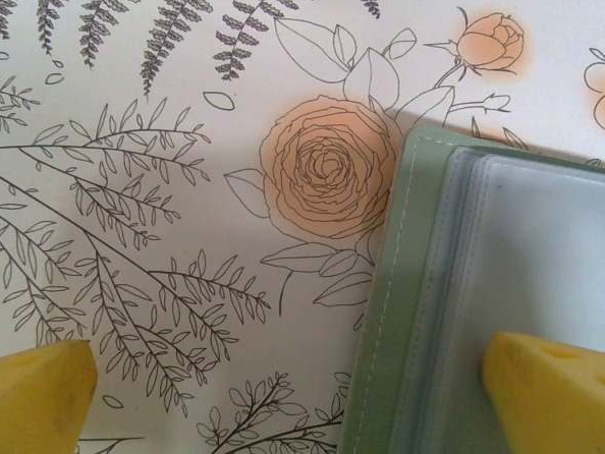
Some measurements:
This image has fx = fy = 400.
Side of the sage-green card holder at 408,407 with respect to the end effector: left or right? right
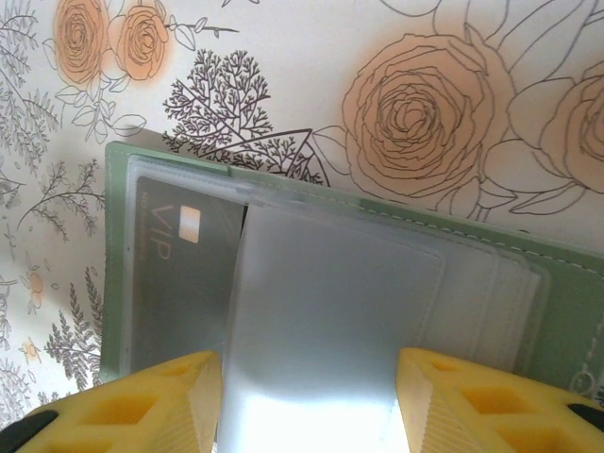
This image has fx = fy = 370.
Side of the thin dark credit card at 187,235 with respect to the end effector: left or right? left
